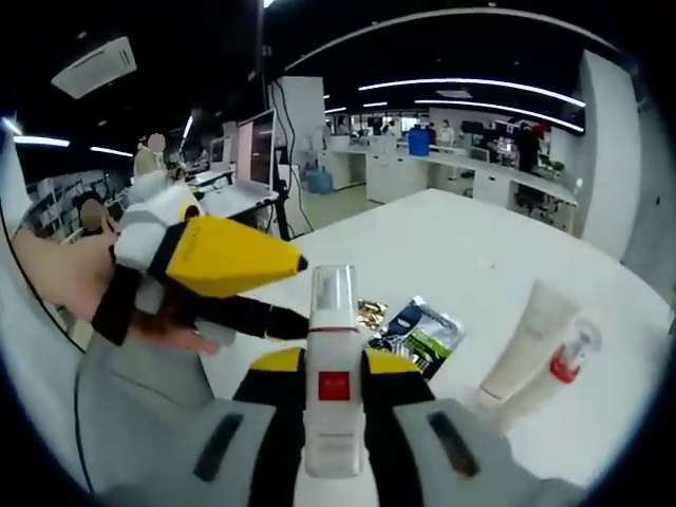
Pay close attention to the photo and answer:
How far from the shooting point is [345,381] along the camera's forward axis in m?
0.092

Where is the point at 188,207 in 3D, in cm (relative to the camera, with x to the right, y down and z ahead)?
(-12.0, -3.7, 15.0)

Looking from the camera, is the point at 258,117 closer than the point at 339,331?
No

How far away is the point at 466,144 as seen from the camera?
391.3cm

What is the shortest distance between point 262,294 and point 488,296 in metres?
0.462

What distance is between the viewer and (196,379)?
0.247m

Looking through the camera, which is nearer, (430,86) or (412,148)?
(412,148)

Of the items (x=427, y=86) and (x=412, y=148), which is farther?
(x=427, y=86)

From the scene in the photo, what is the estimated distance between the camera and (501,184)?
1644 mm

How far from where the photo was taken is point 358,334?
0.107m

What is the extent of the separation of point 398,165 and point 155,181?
2800 millimetres

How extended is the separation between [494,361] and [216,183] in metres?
1.570

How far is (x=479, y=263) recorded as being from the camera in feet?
1.505

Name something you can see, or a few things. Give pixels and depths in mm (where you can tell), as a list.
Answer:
- white pump bottle (333, 423): 82 mm
- red band (565, 360)
- white tube (529, 340)
- gold sachet (371, 314): 366 mm
- white table (475, 244): 538 mm

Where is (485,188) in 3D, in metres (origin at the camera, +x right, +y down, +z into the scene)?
(1.507, -0.643, 1.797)

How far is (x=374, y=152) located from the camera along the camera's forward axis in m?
2.788

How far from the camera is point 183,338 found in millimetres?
131

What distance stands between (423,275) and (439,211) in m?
0.437
